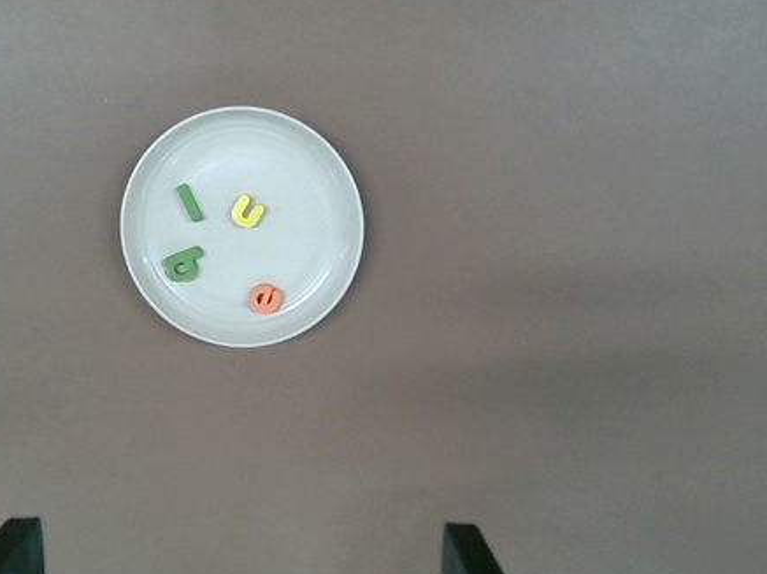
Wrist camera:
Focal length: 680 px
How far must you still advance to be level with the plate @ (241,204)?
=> 41.7 cm
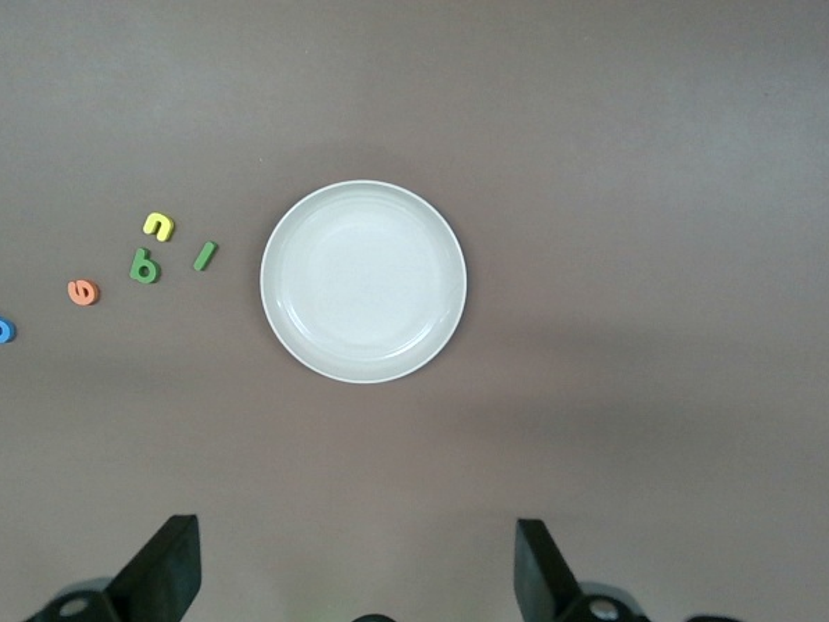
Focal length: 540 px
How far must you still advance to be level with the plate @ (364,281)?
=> 38.7 cm
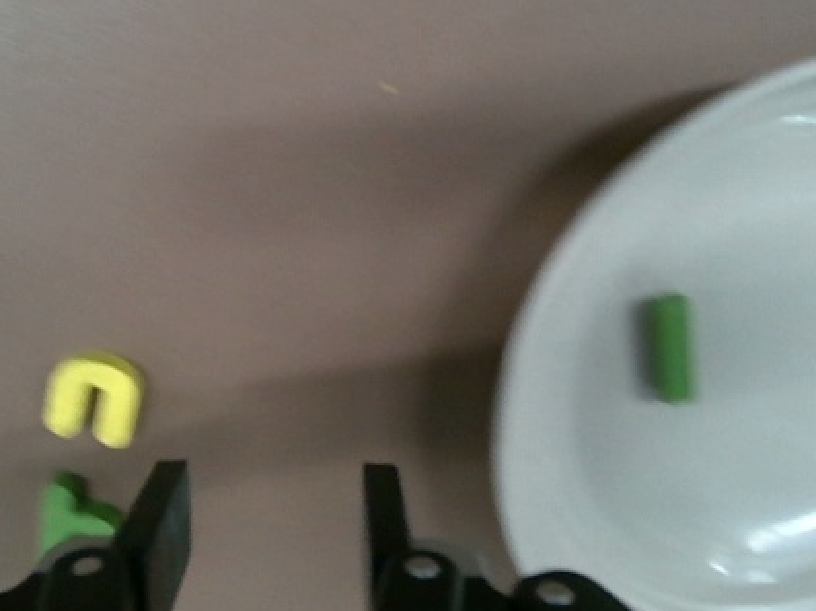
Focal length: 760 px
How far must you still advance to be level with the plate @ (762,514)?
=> 6.4 cm
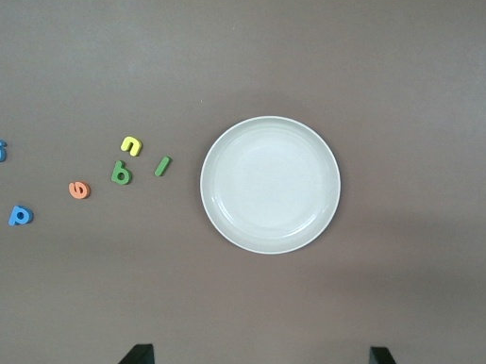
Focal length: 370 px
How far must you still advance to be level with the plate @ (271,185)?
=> 38.7 cm
